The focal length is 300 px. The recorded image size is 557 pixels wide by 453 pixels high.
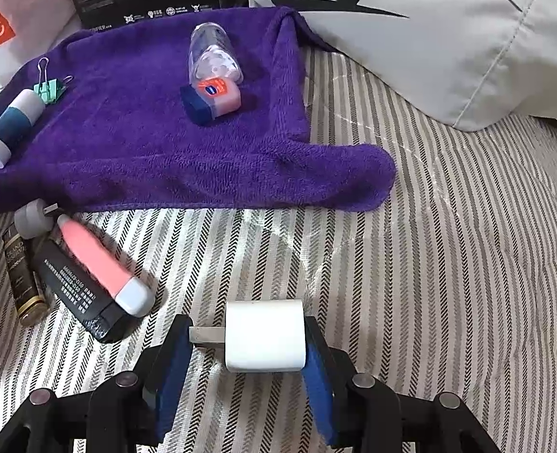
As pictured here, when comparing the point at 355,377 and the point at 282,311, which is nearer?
the point at 355,377

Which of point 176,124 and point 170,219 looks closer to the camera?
point 170,219

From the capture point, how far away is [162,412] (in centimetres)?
6.4

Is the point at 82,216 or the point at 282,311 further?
the point at 82,216

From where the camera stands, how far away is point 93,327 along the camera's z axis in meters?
0.113

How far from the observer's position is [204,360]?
11.6 centimetres

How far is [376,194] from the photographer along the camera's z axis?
14.1cm

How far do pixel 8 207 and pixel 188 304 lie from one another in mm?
163

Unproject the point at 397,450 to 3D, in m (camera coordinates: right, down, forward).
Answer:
(0.029, 0.049, 0.048)

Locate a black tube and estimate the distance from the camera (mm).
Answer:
(76,291), 120 mm

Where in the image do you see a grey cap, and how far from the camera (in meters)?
(30, 219), 0.133 meters

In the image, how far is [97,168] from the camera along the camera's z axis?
12.5cm

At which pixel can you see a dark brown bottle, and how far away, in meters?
(20, 282), 0.122 meters

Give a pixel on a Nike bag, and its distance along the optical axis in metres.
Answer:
[423, 25], 0.145 metres

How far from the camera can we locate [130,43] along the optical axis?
0.769ft

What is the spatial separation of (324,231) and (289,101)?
0.069 meters

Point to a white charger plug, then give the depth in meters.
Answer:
(264,342), 0.097 meters

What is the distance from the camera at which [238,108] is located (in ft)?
0.600

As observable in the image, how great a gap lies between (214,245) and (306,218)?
0.158ft

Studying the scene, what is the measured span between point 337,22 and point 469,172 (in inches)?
5.93

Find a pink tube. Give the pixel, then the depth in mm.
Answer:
[100,265], 128 mm

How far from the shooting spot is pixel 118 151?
17.4cm

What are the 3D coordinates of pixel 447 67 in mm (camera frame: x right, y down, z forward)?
(115, -106, 155)
